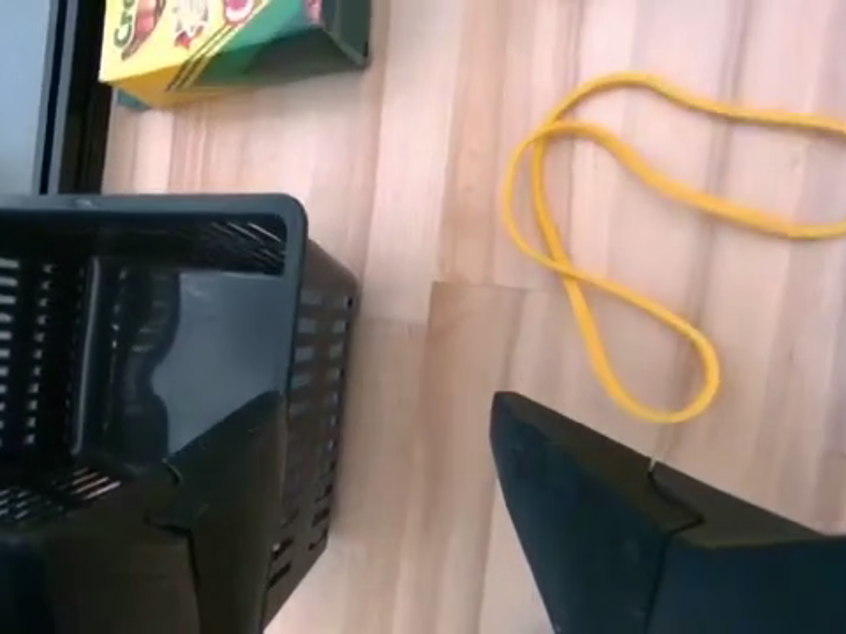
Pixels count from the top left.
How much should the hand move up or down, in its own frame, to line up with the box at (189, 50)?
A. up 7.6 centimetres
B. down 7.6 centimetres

A.

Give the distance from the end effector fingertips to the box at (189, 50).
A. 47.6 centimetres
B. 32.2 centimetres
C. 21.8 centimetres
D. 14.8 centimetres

D.

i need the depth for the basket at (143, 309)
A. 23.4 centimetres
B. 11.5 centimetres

A.

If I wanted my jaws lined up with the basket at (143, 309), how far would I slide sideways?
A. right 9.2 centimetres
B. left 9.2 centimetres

B.

